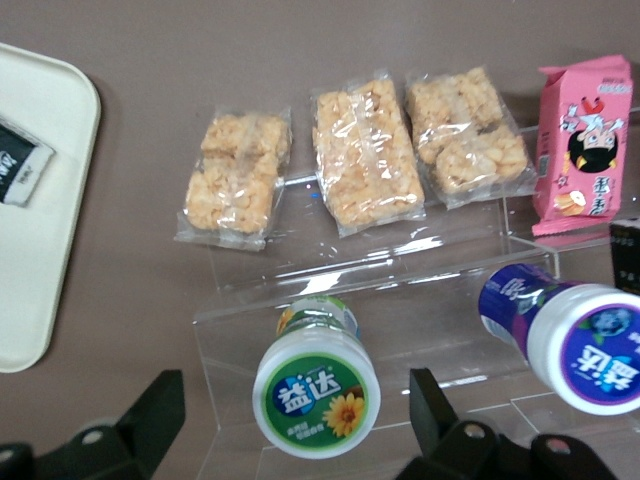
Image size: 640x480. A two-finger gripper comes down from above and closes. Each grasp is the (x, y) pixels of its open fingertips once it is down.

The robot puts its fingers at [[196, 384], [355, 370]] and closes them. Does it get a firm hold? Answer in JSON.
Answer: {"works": false, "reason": "finger_hits_object"}

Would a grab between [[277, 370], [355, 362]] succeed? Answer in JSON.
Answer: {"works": false, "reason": "too_narrow"}

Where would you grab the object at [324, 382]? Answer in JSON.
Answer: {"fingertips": [[240, 369], [393, 376]]}

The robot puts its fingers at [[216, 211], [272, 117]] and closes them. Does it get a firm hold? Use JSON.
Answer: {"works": false, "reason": "finger_hits_object"}

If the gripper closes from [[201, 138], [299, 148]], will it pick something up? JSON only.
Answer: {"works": true}

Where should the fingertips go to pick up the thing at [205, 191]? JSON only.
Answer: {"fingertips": [[188, 171], [291, 211]]}

